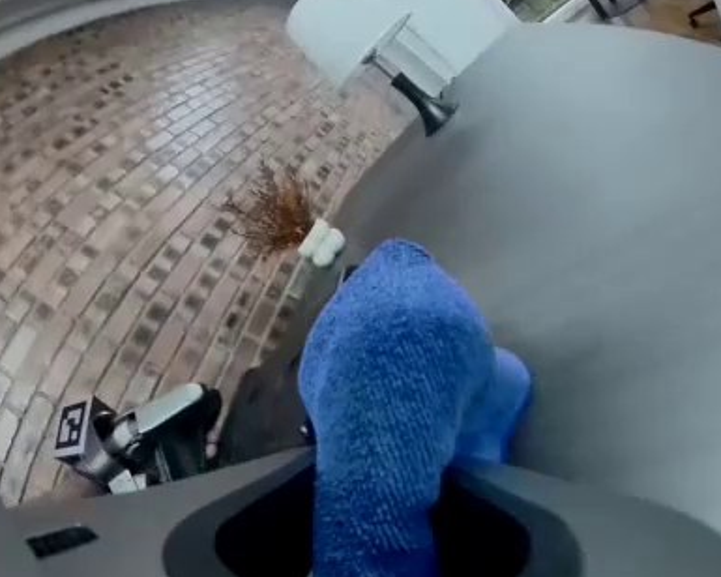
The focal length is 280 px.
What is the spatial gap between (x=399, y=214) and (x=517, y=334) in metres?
0.34

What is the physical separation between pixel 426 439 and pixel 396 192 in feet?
1.75

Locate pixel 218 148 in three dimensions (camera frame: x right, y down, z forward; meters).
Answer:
(-0.534, -0.533, 0.959)

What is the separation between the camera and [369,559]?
0.06 meters

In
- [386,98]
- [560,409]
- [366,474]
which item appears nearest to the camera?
[366,474]

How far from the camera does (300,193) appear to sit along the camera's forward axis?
59.5 cm

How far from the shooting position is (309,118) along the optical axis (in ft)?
4.56

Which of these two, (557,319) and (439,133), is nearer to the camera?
(557,319)

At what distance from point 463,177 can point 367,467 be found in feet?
1.16

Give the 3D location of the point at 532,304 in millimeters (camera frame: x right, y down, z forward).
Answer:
(107, 9, 159)

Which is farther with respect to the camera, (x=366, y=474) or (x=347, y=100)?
(x=347, y=100)

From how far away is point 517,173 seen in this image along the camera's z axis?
0.797 ft

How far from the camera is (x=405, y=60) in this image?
276.3cm

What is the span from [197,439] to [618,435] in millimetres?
335

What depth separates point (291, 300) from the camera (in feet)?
2.89

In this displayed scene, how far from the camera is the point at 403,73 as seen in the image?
52.3 centimetres

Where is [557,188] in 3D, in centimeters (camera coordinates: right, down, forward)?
(15.2, -8.0, 18.9)

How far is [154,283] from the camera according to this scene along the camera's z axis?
0.66 meters

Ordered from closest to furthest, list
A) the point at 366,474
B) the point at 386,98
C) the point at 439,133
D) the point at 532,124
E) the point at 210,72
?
the point at 366,474 → the point at 532,124 → the point at 439,133 → the point at 210,72 → the point at 386,98

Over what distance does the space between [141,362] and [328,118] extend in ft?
4.95

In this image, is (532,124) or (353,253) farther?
(353,253)

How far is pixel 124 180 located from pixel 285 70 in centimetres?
130.2

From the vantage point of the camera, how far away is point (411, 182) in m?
0.50
